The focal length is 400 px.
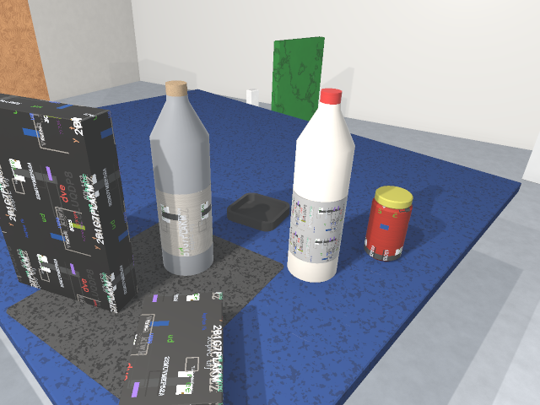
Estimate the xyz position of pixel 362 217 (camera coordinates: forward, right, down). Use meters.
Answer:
(0.877, 0.202, 0.032)

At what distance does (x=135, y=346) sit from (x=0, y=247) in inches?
17.10

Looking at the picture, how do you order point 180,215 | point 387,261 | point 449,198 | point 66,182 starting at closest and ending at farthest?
point 66,182 < point 180,215 < point 387,261 < point 449,198

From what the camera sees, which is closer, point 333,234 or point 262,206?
point 333,234

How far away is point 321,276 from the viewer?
67.3 cm

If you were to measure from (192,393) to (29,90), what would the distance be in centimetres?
143.6

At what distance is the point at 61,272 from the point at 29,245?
0.199ft

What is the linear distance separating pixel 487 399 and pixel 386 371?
30.1 cm

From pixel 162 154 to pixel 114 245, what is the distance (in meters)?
0.143

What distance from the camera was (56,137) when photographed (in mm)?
479

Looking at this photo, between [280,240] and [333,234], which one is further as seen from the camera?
[280,240]

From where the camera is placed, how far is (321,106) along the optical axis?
1.867ft

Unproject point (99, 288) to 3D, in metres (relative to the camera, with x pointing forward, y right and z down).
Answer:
(0.583, -0.249, 0.126)

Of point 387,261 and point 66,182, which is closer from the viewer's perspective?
point 66,182

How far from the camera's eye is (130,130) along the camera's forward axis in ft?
4.313

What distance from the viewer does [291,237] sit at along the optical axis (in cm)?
66.9

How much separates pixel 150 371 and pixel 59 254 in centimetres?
25.0

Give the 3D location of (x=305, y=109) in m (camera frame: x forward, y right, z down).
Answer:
(2.558, 0.224, -0.596)

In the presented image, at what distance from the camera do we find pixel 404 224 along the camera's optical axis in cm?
69.9

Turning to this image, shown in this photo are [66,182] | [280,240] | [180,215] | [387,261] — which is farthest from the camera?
[280,240]

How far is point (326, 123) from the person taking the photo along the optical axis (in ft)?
1.858

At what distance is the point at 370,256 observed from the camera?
0.741m

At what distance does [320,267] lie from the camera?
663mm
